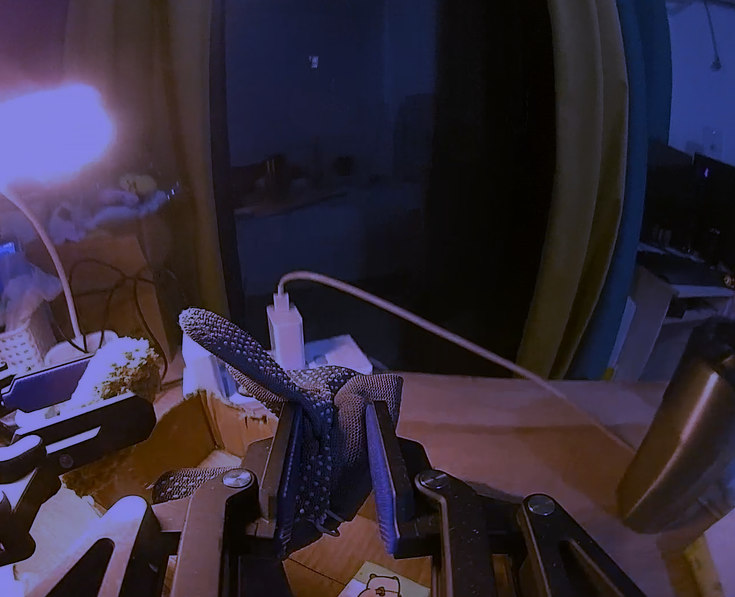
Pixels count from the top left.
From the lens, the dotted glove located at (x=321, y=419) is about 4.5 inches away.
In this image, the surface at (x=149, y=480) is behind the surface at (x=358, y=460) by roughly 3.5 inches.
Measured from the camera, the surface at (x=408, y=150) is 26.8 inches away.
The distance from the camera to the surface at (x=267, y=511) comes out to 2.6 inches.
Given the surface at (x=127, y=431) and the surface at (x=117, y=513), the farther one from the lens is the surface at (x=127, y=431).
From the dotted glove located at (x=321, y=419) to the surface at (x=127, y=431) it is 2.8 inches.
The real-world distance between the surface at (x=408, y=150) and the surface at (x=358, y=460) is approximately 26.7 inches.
